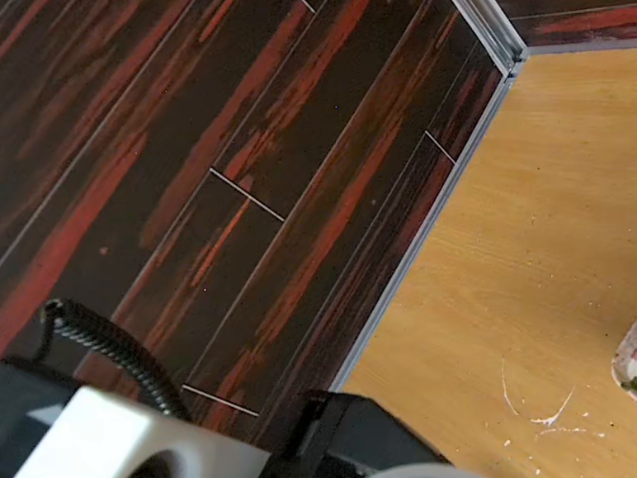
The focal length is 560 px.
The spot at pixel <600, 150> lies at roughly 0.605 m from the camera.
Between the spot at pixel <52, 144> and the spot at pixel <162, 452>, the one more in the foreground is the spot at pixel <162, 452>.
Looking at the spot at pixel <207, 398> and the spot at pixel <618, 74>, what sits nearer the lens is the spot at pixel <618, 74>.
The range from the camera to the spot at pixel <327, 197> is 0.798 m.
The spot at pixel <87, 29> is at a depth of 0.652 m.
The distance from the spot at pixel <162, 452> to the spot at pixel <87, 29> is 0.597 m.
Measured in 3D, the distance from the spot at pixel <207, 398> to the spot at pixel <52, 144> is 0.325 m.
